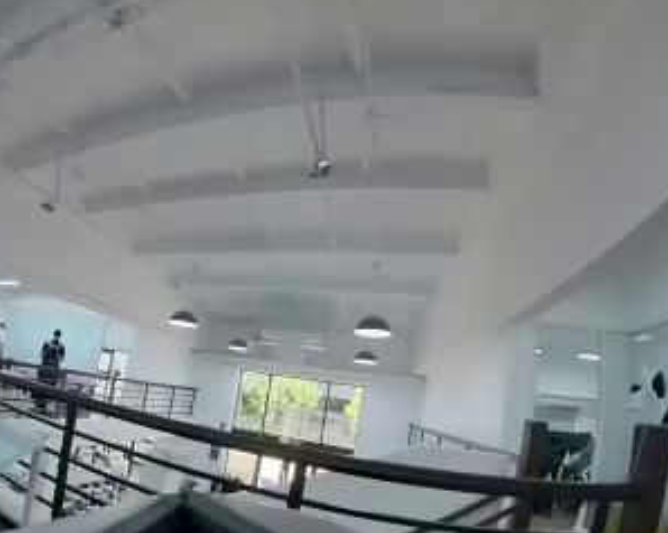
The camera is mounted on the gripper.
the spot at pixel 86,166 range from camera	3.69m.
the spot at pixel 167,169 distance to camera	4.00m.
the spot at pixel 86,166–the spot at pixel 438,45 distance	4.19m.
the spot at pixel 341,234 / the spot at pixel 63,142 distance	4.16m.
